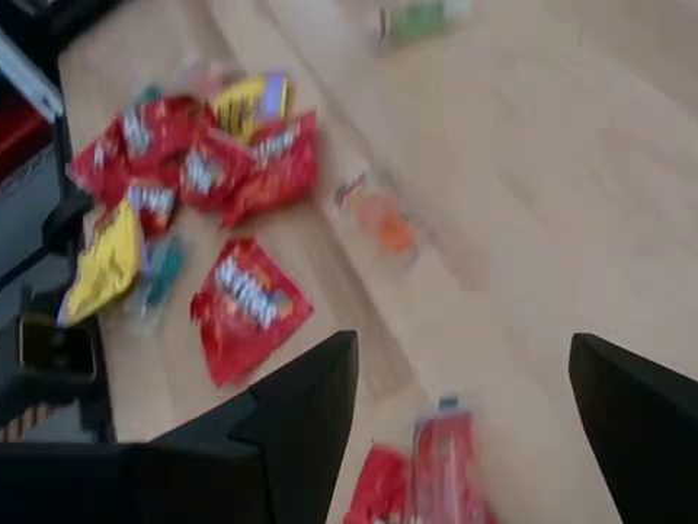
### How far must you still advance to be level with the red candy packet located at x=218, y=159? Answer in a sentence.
The red candy packet located at x=218, y=159 is 223mm ahead.

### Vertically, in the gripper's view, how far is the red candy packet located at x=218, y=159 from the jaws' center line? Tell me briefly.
Looks like 12mm up.

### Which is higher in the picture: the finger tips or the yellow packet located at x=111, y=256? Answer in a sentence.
In the picture, the yellow packet located at x=111, y=256 appears higher than the finger tips.

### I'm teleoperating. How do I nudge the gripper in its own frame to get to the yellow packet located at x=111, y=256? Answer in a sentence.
Move the gripper 221mm to the left, 50mm down and 202mm forward.

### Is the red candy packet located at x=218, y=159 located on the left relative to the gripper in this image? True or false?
true

